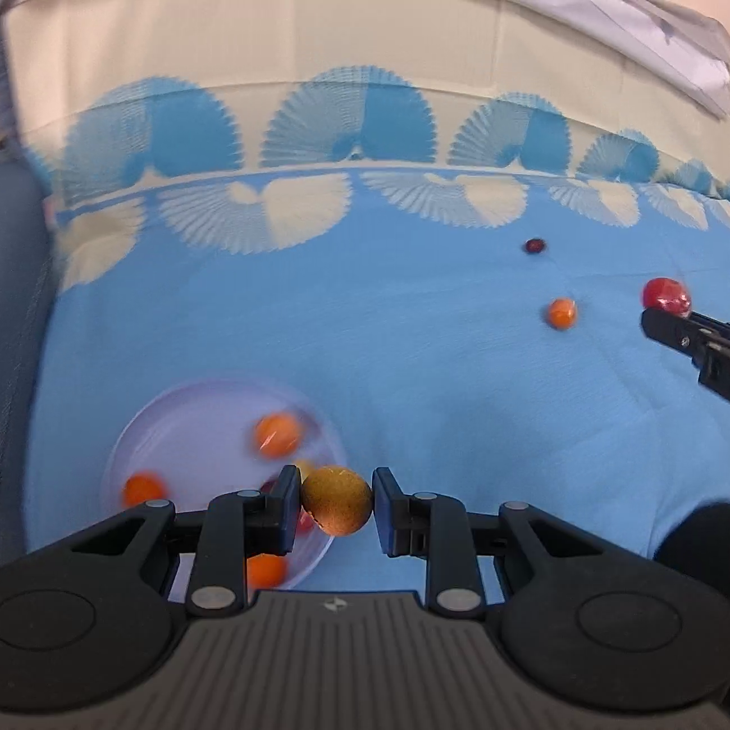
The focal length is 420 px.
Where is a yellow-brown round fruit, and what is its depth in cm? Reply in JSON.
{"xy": [336, 495], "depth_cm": 13.1}
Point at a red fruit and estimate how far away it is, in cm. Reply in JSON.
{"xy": [666, 295], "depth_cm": 19.8}
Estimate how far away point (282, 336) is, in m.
0.426
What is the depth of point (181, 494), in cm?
32.0
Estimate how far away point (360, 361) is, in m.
0.412
